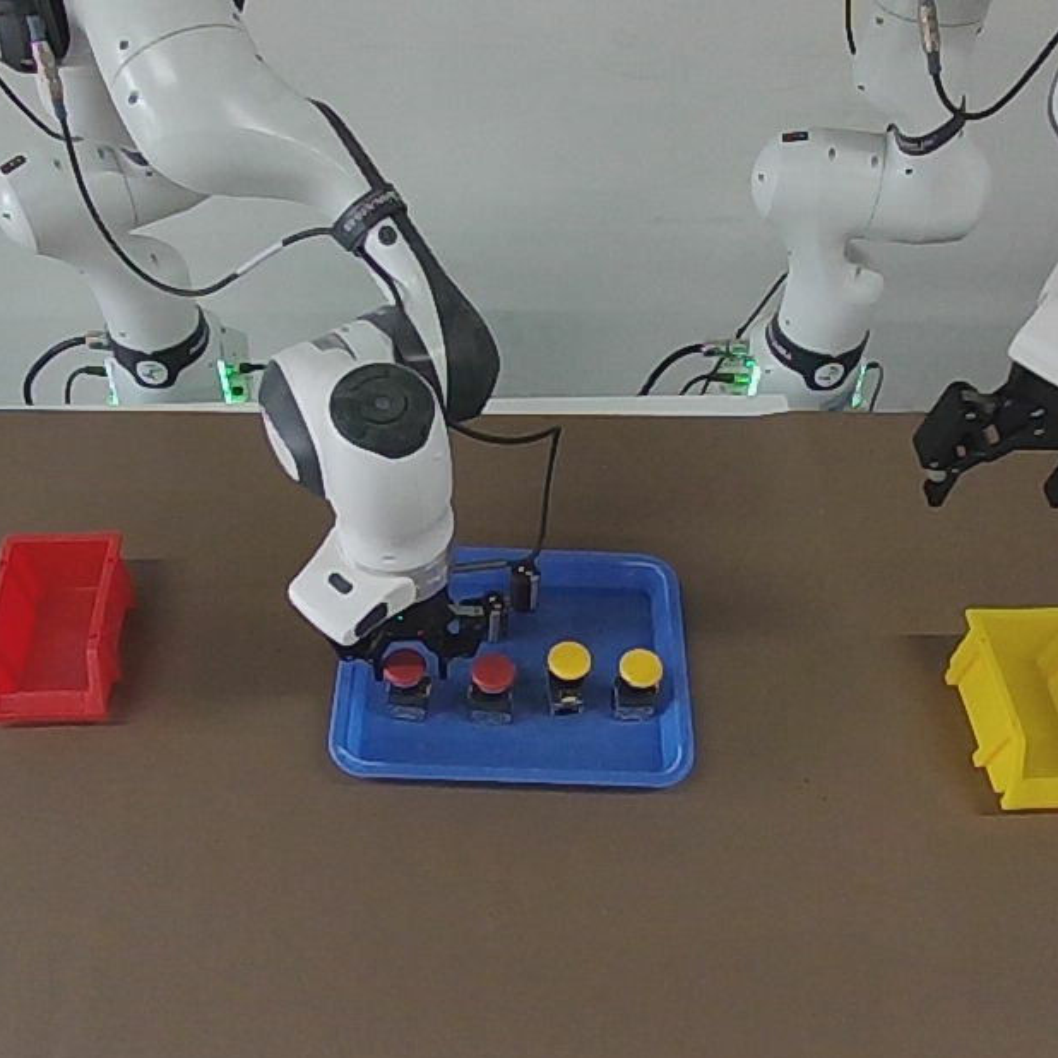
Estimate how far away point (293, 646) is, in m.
1.048
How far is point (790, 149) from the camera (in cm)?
112.3
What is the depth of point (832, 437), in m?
1.221
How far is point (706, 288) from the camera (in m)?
1.872
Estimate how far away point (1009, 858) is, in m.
0.927
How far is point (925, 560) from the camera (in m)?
1.119
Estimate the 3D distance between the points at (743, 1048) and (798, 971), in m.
0.082
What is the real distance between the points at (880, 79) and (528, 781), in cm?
76.8
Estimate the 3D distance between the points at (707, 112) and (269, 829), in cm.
129.1
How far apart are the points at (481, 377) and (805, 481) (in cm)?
54.7
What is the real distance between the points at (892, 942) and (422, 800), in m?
0.420
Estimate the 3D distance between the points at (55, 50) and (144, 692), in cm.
54.6
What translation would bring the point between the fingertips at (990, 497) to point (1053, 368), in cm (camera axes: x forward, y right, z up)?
-18.6, -5.4, 5.1
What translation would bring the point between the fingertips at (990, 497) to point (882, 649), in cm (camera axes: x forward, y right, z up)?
27.7, 2.5, -12.1
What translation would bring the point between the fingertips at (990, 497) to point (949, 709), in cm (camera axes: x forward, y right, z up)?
23.9, 7.5, -17.7
